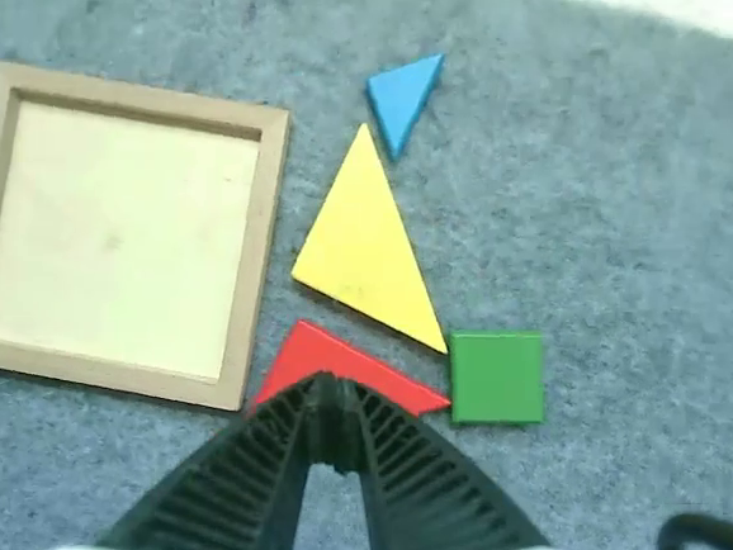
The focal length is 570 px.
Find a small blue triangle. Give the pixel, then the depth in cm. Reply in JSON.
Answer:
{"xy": [403, 94], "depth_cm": 22.1}

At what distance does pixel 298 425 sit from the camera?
0.106 m

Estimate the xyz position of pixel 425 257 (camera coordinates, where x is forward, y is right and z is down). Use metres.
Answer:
(0.227, 0.023, -0.007)

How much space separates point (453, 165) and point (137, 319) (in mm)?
139

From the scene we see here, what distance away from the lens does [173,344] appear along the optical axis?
22.5 centimetres

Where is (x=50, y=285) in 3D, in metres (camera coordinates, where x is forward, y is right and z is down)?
(0.228, -0.125, 0.004)

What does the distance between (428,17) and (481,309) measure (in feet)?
0.394

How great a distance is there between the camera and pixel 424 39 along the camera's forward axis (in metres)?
0.232

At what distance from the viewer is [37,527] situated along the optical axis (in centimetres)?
22.7

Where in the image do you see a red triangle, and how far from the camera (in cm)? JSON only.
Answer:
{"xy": [320, 359], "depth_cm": 21.8}

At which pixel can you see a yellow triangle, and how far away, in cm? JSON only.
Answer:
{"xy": [364, 250], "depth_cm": 21.9}

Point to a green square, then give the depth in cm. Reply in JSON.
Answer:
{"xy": [496, 377], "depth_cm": 21.5}

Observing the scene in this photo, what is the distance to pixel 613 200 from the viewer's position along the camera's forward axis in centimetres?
22.8

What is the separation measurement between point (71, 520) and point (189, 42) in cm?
19.6

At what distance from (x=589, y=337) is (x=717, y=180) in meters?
0.081

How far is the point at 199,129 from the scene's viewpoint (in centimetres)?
22.8

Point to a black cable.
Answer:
(701, 535)

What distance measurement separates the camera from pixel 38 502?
22.7cm

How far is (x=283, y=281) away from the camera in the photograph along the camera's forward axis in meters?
0.228
